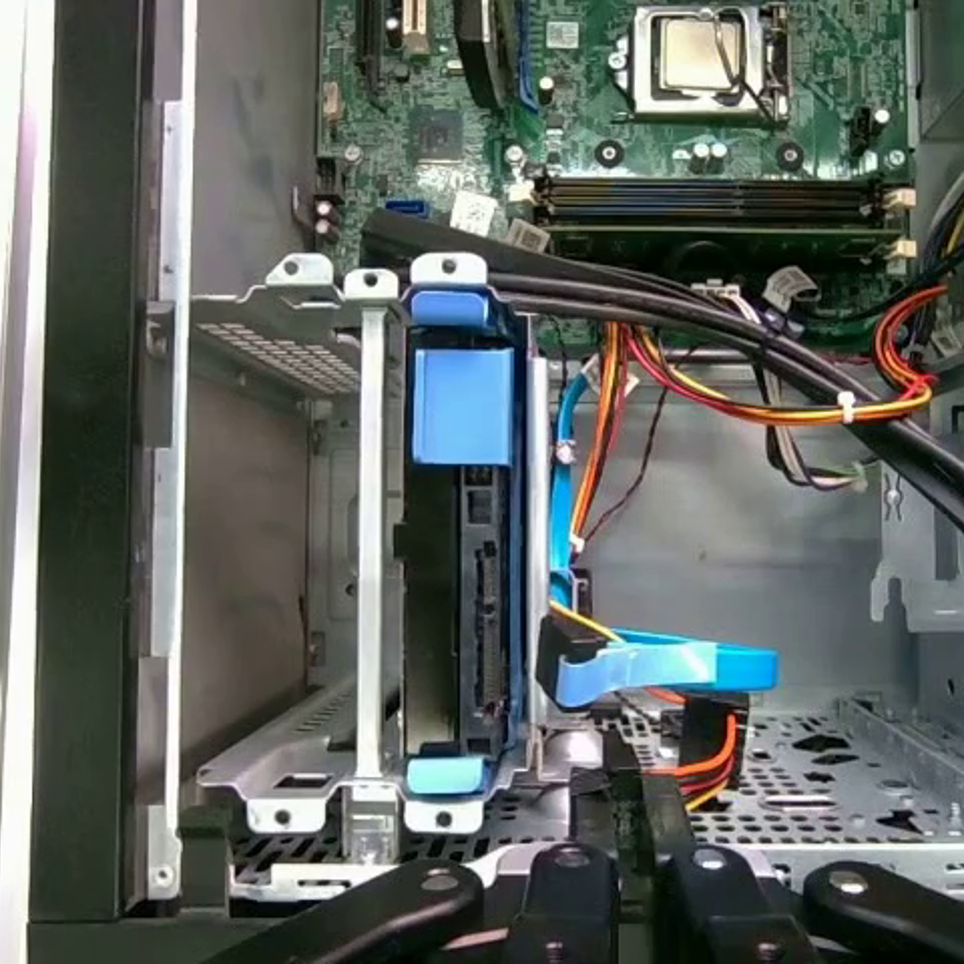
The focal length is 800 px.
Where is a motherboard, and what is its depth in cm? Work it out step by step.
Pixel: (687, 141)
Opposite edges: (318, 154), (908, 154)
Size in pixels = 908 - 318 = 590 px
Real size ≈ 24.3 cm
Depth = focal length · real size / size in pixels = 800 · 24.3 / 590 = 32.9 cm
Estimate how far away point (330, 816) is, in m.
0.178
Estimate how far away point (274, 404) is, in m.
0.289
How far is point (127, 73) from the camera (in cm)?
16.5
